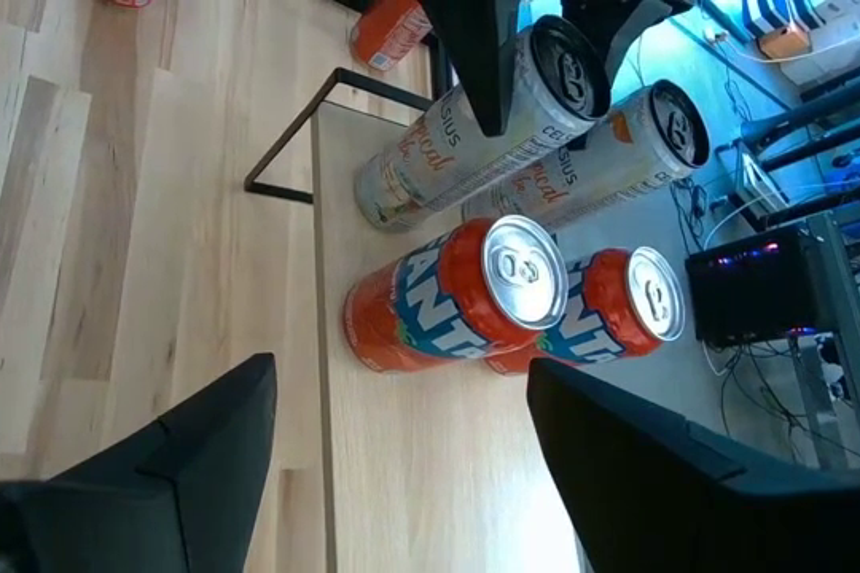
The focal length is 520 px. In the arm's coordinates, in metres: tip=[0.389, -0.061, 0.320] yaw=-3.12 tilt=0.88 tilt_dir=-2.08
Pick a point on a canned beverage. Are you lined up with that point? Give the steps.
Canned beverage: pixel (459, 303)
Going straight down, the gripper lands at: (145, 449)
Error right in the picture ≈ 0.080 m
Error up in the picture ≈ 0.052 m
Picture right, in the arm's axes = (cos(yaw), sin(yaw)) = (cos(-3.12), sin(-3.12)) = (-1.000, -0.022)
Picture up, in the arm's axes = (-sin(yaw), cos(yaw)) = (0.022, -1.000)
Move = error right × picture right + error up × picture up = 0.080 × (-1.000, -0.022) + 0.052 × (0.022, -1.000) = (-0.079, -0.054) m
Target = tip + move = (0.389, -0.061) + (-0.079, -0.054) = (0.310, -0.115) m
Length of the move = √((-0.079)² + (-0.054)²) = 0.096 m
Lined up (within 0.02 m)? 0.096 ≥ 0.02, so no
